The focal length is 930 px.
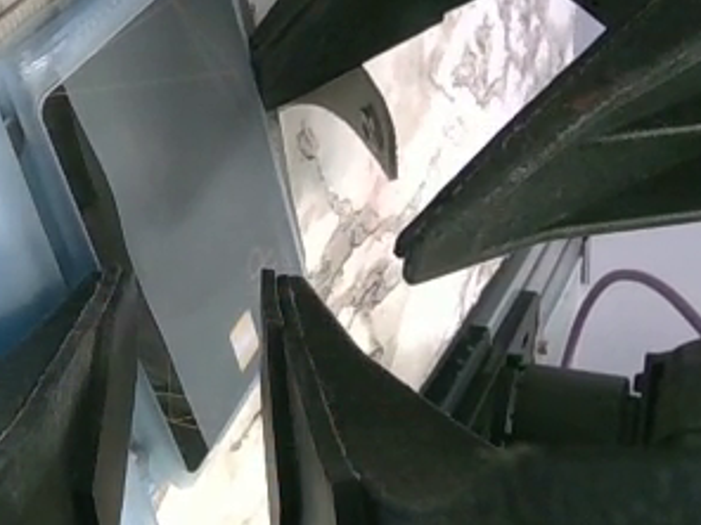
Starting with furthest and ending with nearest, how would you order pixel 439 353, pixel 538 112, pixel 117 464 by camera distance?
pixel 439 353
pixel 538 112
pixel 117 464

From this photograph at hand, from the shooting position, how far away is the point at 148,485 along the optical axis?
17.5 cm

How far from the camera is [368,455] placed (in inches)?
3.12

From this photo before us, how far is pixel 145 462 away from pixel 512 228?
0.08m

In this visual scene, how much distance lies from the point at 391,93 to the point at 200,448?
6.43 inches

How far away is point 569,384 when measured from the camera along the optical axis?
47.3 centimetres

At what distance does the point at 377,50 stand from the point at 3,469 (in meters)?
0.15

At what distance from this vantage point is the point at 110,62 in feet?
0.45

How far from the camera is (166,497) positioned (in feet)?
0.64

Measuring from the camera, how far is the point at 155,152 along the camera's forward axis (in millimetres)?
152

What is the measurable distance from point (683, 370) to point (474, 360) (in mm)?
94

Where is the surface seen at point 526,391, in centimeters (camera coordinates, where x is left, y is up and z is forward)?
(-8.5, -6.2, 47.5)

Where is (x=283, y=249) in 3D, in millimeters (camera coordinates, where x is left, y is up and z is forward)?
(15, 3, 204)

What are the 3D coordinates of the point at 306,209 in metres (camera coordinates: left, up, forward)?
(0.012, 0.015, 0.250)

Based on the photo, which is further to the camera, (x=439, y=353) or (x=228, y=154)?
(x=439, y=353)

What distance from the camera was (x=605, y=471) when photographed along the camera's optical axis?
0.115 feet

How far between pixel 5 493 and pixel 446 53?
321mm

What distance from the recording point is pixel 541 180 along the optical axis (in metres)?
0.15

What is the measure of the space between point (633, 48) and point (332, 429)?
0.287 ft

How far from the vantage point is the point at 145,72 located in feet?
0.48

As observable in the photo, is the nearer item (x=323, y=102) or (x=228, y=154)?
(x=228, y=154)

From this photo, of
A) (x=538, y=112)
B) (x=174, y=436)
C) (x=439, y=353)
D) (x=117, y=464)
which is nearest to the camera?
(x=117, y=464)

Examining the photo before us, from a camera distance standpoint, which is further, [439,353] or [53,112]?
[439,353]
